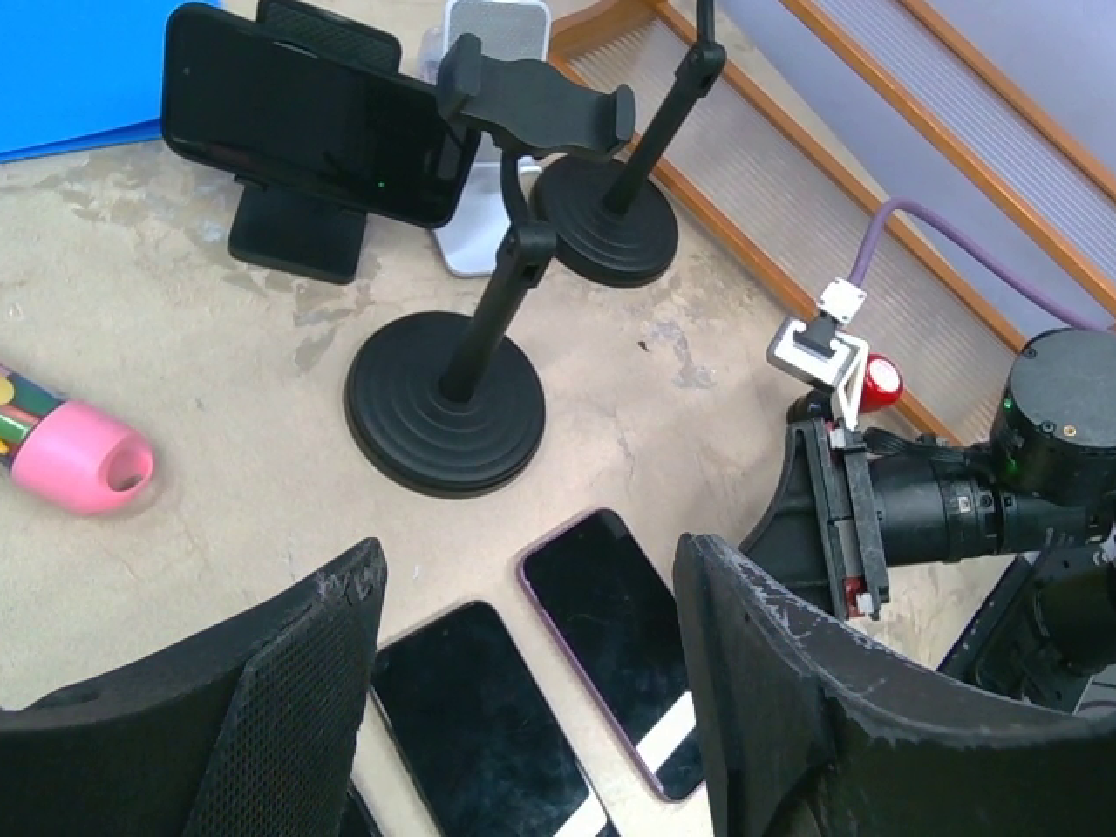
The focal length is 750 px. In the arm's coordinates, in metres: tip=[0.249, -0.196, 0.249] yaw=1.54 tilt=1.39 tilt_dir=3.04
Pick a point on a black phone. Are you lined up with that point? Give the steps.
Black phone: pixel (302, 115)
Spot straight below the gripper: (370, 734)
Offset right in the image ≈ -0.086 m
Offset up in the image ≈ 0.266 m
Image right, in the arm's axes = (cos(yaw), sin(yaw)) = (cos(1.54), sin(1.54)) = (0.031, 1.000)
Image up, in the arm's axes = (-sin(yaw), cos(yaw)) = (-1.000, 0.031)
Move = offset right · image right + offset up · image up = -0.086 · (0.031, 1.000) + 0.266 · (-1.000, 0.031) = (-0.269, -0.078) m
New position = tip + move = (0.249, -0.196) + (-0.269, -0.078) = (-0.020, -0.274) m
Length of the move = √((-0.269)² + (-0.078)²) = 0.280 m
Lined up (within 0.02 m)? 0.280 ≥ 0.02, so no
